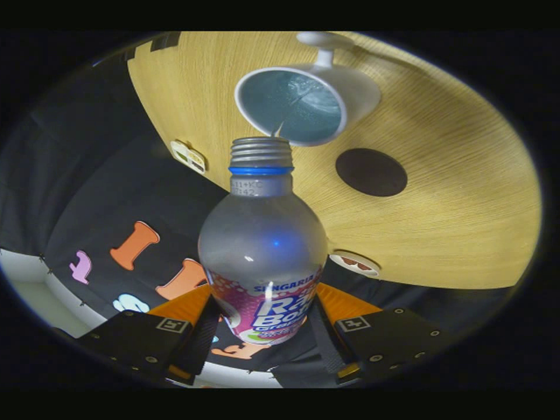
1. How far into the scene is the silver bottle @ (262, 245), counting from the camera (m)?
Roughly 0.076 m.
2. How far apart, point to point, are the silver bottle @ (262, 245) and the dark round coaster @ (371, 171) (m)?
Straight line: 0.183 m.
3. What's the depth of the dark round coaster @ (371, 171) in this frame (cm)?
About 20.1 cm.
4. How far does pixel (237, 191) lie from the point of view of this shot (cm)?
Its depth is about 8.6 cm.
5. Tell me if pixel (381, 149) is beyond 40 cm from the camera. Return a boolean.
false
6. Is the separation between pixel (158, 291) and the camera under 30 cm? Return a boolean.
false
